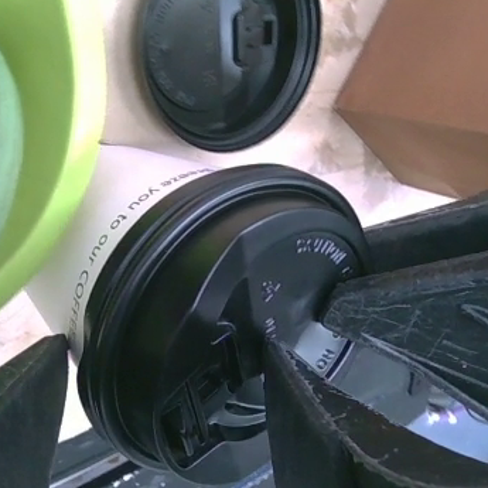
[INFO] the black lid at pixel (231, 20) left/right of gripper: Right
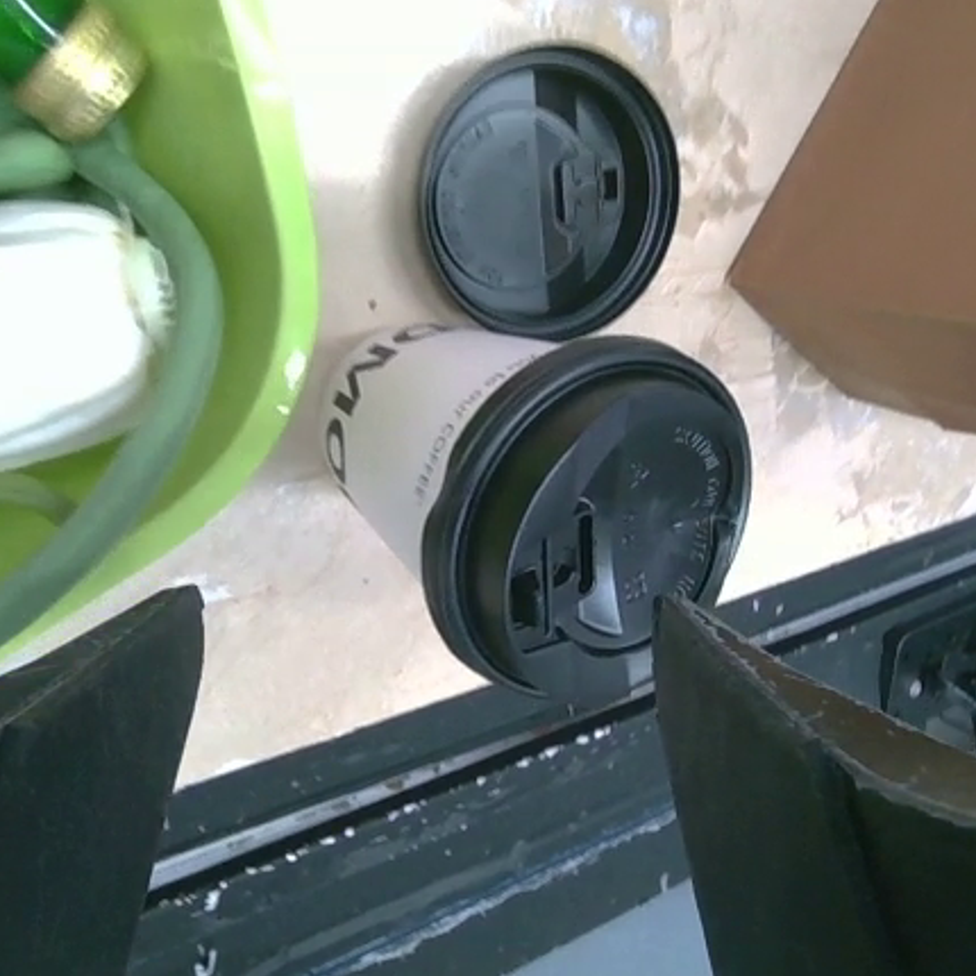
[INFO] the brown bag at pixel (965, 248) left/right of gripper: Right
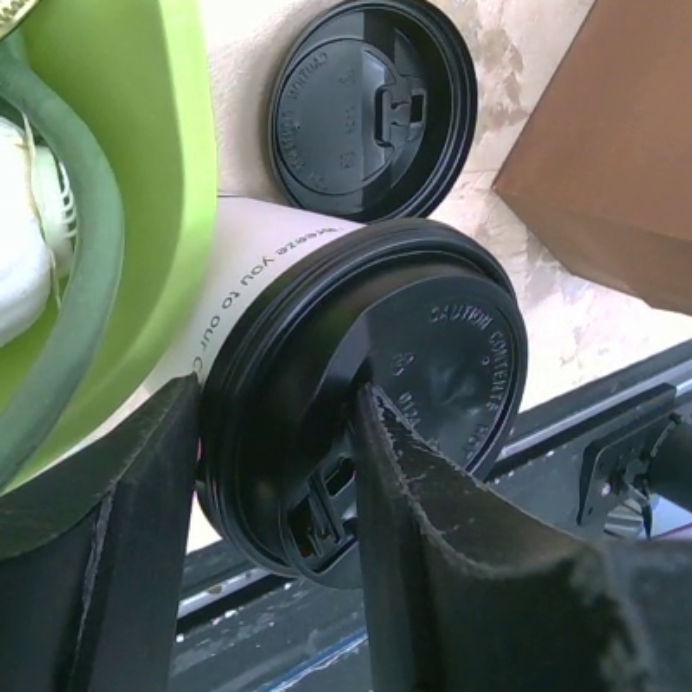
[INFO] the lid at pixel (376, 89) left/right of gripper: Right
